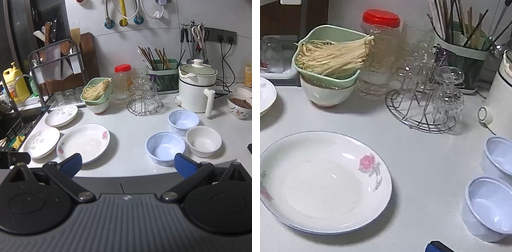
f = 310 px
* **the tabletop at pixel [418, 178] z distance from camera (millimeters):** 516
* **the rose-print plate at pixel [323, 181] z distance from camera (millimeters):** 451
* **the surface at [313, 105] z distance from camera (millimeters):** 618
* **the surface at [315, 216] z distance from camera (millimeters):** 396
